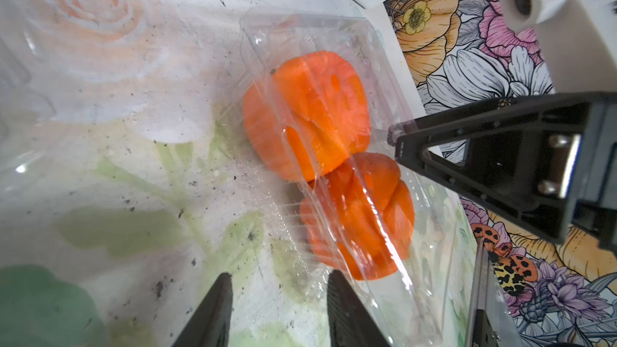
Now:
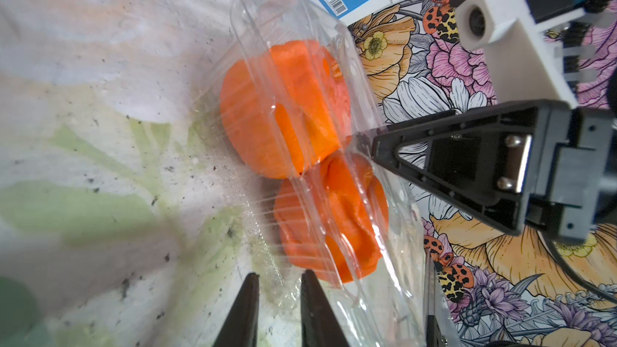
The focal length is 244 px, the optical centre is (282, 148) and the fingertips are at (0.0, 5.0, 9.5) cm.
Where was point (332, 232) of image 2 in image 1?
[342, 239]
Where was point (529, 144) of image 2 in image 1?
[577, 145]
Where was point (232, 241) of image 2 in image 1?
[253, 243]
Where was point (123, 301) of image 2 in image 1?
[158, 299]
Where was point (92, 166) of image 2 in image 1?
[128, 189]
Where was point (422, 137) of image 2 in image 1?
[450, 137]
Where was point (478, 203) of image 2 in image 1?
[514, 207]
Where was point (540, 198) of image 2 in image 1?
[590, 204]
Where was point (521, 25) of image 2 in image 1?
[578, 1]
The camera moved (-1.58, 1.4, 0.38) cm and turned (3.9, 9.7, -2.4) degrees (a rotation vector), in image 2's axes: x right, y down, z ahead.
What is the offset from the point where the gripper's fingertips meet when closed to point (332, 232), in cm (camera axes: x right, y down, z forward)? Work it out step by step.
Match in image 1: (342, 239)
Lens distortion: small
With the camera's turn undone = (342, 239) rotated by (-3.9, -9.7, 2.4) degrees = (296, 257)
Disparity in x = 296 − 332 = -36 px
Pixels from centre = 296 − 282 = 14 px
Depth = (focal length × move right − pixels from centre × move ahead) / disparity = (244 × (-1.58) − 14 × 0.38) / (-36) = (-385.52 − 5.32) / (-36) = -390.84 / (-36) = 10.9 cm
Right of the camera ≈ 2.2 cm
Down from the camera ≈ 3.5 cm
From the fingertips = (right, down, depth) − fingertips = (2.2, 3.5, 10.9) − (0.0, 5.0, 9.5) = (2.2, -1.5, 1.4) cm
Between the fingers? no
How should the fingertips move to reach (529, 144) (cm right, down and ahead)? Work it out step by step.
Match in image 1: (577, 145)
Lens distortion: small
With the camera's turn undone = (577, 145) rotated by (-3.9, -9.7, 2.4) degrees = (492, 170)
Disparity in x = 492 − 529 = -37 px
Pixels from centre = 492 − 282 = 210 px
Depth = (focal length × move right − pixels from centre × move ahead) / disparity = (244 × (-1.58) − 210 × 0.38) / (-37) = (-385.52 − 79.8) / (-37) = -465.32 / (-37) = 12.6 cm
Right of the camera = (x − centre x) × depth / focal length = (529 − 282) × 12.6 / 244 = 12.8 cm
Down from the camera = (y − centre y) × depth / focal length = (144 − 148) × 12.6 / 244 = -0.2 cm
From the fingertips = (right, down, depth) − fingertips = (12.8, -0.2, 12.6) − (0.0, 5.0, 9.5) = (12.8, -5.2, 3.1) cm
Between the fingers? no
